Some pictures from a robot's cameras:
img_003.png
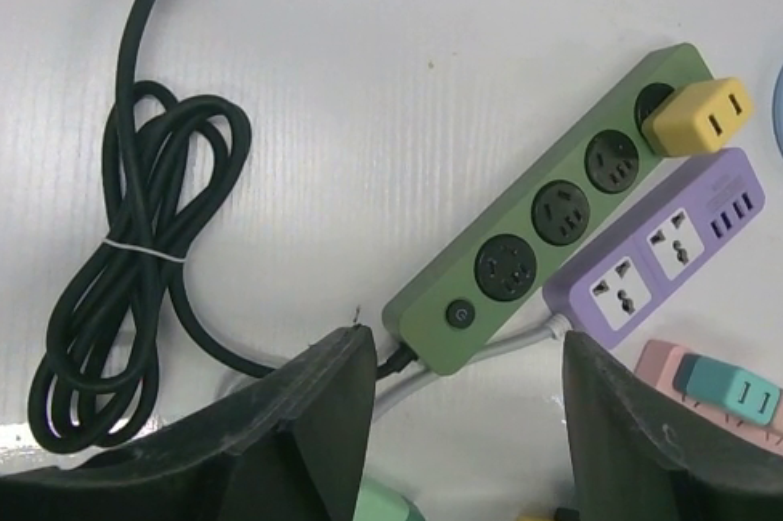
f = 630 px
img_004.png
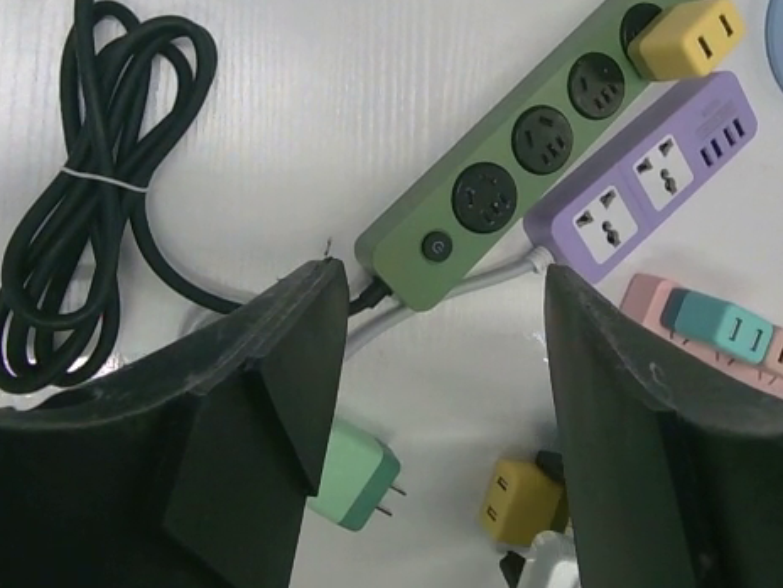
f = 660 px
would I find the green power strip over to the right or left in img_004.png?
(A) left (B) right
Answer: B
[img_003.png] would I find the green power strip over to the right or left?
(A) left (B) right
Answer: B
